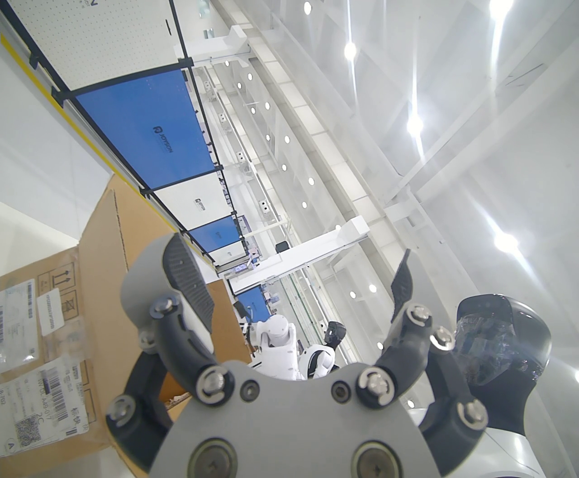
Question: Quick one: depth of the ceiling at (x=407, y=91)?
Answer: 4.39 m.

Question: For the log: distance between the ceiling at (x=407, y=91) and the surface at (x=292, y=27)?
Answer: 4.50 m.

Question: Distance of the surface at (x=478, y=249) from the lens?
Answer: 4.36 m.

Question: What is the true 3D distance from the surface at (x=514, y=364) to the surface at (x=140, y=13)?
Answer: 2.77 m.

Question: I need the actual distance from the surface at (x=160, y=78) to the surface at (x=478, y=249), not the on-screen one.
Answer: 5.89 m.

Question: What's the camera depth reading for the surface at (x=514, y=364)?
Answer: 0.37 m.

Question: Compute the depth of the surface at (x=140, y=13) in camera coordinates.
Answer: 1.47 m.

